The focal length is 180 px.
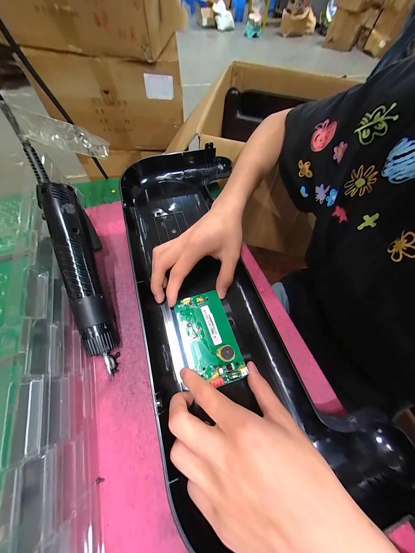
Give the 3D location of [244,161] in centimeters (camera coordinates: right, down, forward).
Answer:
(5.8, -18.1, 28.5)

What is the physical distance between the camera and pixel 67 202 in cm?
20.3

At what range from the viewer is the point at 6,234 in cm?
21.5

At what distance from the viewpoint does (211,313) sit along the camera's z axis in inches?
9.05

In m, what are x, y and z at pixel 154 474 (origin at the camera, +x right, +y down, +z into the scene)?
(-0.048, 0.181, 0.167)

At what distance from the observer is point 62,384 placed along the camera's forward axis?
0.17 meters

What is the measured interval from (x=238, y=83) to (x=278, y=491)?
1034 mm

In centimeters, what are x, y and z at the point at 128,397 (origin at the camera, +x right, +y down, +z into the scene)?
(-8.4, 12.8, 19.3)

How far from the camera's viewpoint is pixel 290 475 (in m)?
0.12

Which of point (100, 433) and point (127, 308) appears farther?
point (127, 308)

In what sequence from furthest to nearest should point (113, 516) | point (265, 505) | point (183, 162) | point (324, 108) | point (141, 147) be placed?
point (141, 147), point (183, 162), point (324, 108), point (113, 516), point (265, 505)

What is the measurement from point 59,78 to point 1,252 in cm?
83.5

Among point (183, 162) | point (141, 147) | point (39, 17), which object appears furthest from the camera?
point (141, 147)

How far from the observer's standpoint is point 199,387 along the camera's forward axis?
16.6 centimetres

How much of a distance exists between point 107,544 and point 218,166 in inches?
19.79

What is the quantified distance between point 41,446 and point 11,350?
0.08 m

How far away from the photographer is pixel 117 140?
0.82 meters

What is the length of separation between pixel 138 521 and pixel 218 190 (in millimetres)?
435

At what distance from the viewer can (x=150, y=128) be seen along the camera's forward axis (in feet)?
2.55

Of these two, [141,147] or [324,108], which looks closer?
[324,108]

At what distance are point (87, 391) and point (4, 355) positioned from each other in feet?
0.26

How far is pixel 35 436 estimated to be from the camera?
0.437 ft

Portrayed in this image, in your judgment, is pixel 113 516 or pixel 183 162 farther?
pixel 183 162
